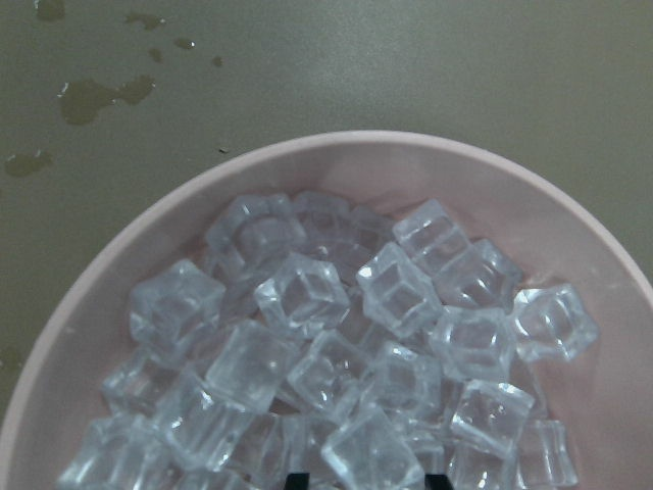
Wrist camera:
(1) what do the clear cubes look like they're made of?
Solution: clear plastic or ice
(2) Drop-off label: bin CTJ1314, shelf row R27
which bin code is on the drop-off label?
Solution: The bin code is CTJ1314.
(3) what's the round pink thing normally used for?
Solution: holding things
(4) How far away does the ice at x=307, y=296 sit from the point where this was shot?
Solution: About 15.5 cm
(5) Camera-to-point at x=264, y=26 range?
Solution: About 23.4 cm
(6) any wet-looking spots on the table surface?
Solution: Yes, there are a few wet-looking spots at the upper left.
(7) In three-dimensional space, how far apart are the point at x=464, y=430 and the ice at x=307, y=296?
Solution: About 7.4 cm
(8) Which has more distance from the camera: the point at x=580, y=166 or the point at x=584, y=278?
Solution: The point at x=580, y=166
